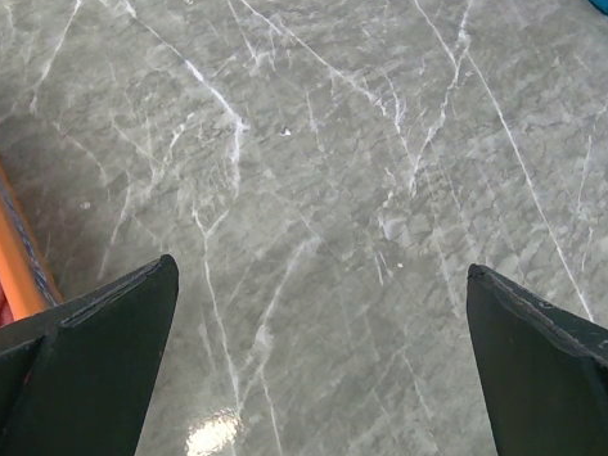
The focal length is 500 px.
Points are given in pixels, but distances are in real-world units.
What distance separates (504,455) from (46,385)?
0.313 ft

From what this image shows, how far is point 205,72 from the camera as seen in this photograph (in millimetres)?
485

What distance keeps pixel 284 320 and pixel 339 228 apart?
0.09m

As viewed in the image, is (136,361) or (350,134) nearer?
(136,361)

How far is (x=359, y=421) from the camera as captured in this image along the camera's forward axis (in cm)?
34.7

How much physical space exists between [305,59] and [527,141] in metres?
0.23

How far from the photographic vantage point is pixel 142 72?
481 millimetres

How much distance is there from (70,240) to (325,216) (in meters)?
0.20

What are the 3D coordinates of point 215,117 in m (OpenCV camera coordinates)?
(-0.080, -0.100, 0.460)

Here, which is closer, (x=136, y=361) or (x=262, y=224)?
(x=136, y=361)

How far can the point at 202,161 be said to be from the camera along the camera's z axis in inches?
17.26

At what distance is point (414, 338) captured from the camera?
14.75 inches

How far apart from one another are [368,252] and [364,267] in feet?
0.05

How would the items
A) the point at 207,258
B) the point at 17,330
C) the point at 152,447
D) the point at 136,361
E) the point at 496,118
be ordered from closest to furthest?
the point at 17,330, the point at 136,361, the point at 152,447, the point at 207,258, the point at 496,118

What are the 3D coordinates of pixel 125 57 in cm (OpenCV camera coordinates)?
(-17.1, -16.4, 48.8)

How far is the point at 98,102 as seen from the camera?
1.517 ft

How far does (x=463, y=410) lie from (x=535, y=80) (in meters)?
0.34

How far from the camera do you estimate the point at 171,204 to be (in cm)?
41.8

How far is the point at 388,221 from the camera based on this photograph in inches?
16.48

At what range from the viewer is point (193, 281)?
1.276ft

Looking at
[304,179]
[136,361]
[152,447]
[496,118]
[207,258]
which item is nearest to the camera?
[136,361]

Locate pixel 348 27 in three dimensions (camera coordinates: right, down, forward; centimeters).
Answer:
(4.8, -21.2, 52.2)
